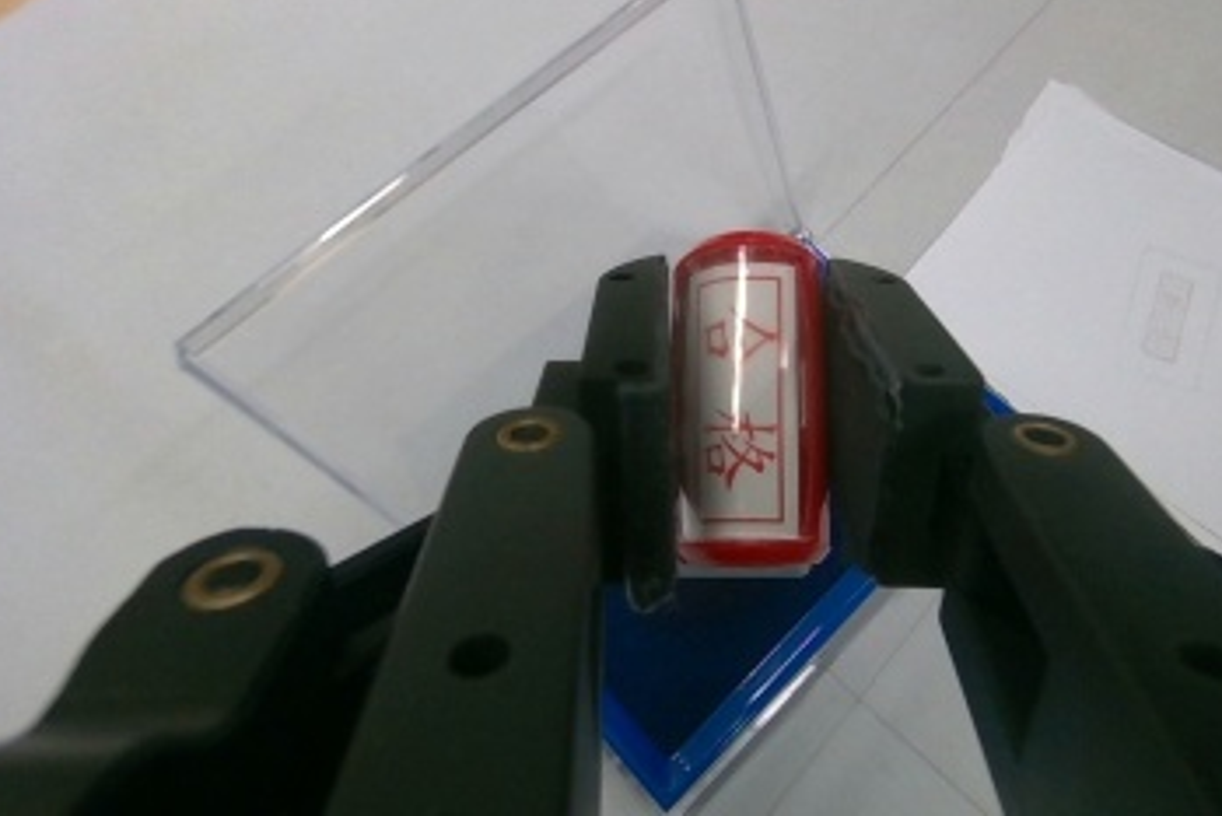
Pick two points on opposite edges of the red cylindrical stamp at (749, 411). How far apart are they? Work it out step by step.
Physical size ~ 4.7 cm
Endpoints: (744, 232), (755, 568)
Size in the image = sqrt((755 - 744)**2 + (568 - 232)**2) = 336 px
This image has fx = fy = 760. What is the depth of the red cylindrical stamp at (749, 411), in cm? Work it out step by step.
Depth = focal length * physical size / size in the image = 760 * 4.7 / 336 = 10.6 cm
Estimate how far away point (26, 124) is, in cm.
27.1
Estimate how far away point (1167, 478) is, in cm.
20.9
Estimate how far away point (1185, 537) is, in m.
0.065
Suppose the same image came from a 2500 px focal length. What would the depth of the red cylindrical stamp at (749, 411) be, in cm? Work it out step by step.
Depth = focal length * physical size / size in the image = 2500 * 4.7 / 336 = 35.0 cm
